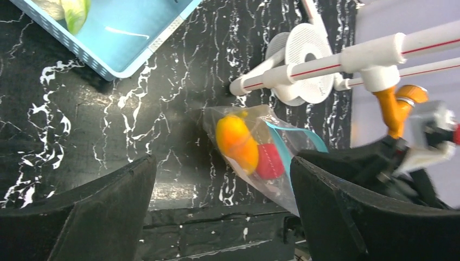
- I need to know whether the blue basket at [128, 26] is less than 0.8 meters from the hand's fingertips. (Y/N)
- Y
